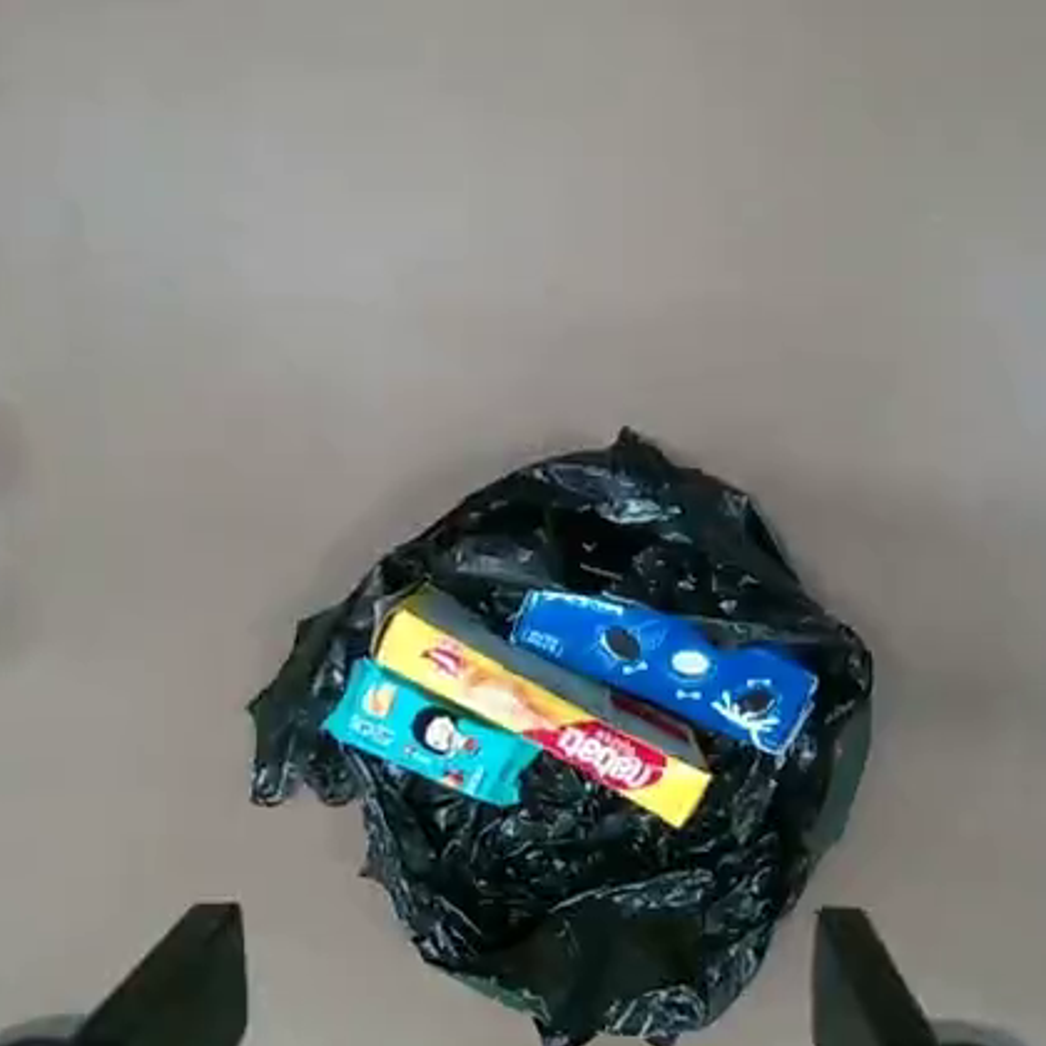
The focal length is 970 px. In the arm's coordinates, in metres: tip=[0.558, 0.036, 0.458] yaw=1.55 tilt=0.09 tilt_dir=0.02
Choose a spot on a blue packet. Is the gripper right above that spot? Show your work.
Blue packet: at (750, 693)
Where the gripper would land: (581, 556)
Offset right in the image ≈ 0.098 m
Offset up in the image ≈ -0.085 m
Image right, in the arm's axes = (cos(yaw), sin(yaw)) = (cos(1.55), sin(1.55)) = (0.021, 1.000)
Image up, in the arm's axes = (-sin(yaw), cos(yaw)) = (-1.000, 0.021)
Move = offset right × image right + offset up × image up = 0.098 × (0.021, 1.000) + (-0.085) × (-1.000, 0.021) = (0.087, 0.096) m
Target = tip + move = (0.558, 0.036) + (0.087, 0.096) = (0.645, 0.132) m
Length of the move = √(0.087² + 0.096²) = 0.130 m
Lined up (within 0.02 m)? 0.130 ≥ 0.02, so no
